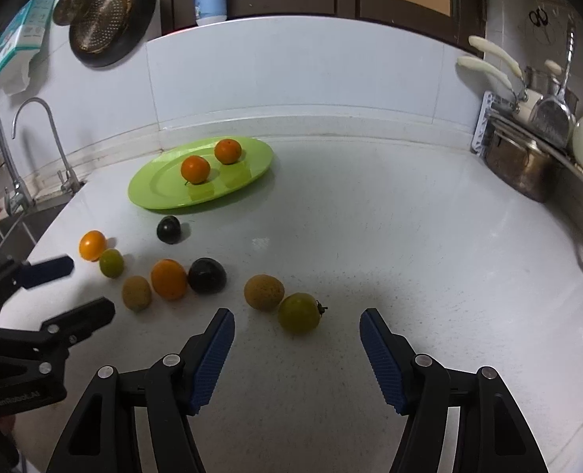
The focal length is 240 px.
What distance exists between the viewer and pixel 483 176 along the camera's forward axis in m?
0.36

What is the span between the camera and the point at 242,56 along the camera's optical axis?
13.54 inches

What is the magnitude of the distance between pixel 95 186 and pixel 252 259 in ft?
1.31

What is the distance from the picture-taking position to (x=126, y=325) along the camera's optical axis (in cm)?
15.6

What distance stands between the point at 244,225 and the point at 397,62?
426 mm

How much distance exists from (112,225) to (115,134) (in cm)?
31.1

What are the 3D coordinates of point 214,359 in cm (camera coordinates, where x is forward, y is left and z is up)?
(8.3, 3.0, -4.8)

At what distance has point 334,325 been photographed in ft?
0.53

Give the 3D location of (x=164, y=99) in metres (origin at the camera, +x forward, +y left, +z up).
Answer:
(0.380, 0.253, 0.274)

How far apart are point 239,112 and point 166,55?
200 mm

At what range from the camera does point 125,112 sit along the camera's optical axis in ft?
1.25

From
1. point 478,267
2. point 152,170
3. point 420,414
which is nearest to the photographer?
point 420,414

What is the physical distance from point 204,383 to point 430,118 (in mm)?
580

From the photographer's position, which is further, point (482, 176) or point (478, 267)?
point (482, 176)

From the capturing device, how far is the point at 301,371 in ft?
0.45

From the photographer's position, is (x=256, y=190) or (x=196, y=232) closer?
(x=196, y=232)

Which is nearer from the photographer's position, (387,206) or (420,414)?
(420,414)

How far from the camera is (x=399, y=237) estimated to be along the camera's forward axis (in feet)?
0.75

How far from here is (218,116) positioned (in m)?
0.42

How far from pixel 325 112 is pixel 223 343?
446mm

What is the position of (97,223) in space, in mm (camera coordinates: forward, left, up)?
(262, 273, 21)

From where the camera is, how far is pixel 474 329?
0.15m

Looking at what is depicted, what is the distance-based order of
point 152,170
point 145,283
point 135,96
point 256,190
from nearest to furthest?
1. point 145,283
2. point 256,190
3. point 152,170
4. point 135,96
